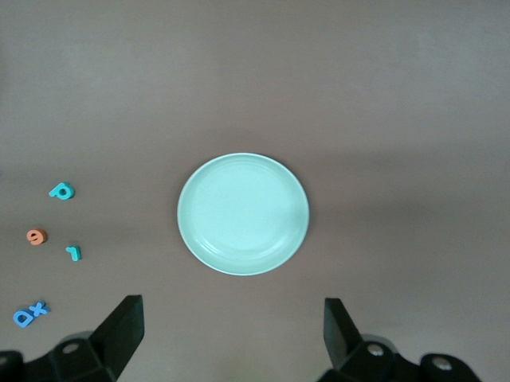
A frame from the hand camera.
**Question:** Edge to edge, how wide is the round pale mint-green plate?
**Answer:** 19.9cm

**Question:** Camera distance of the round pale mint-green plate?
**Answer:** 48.7cm

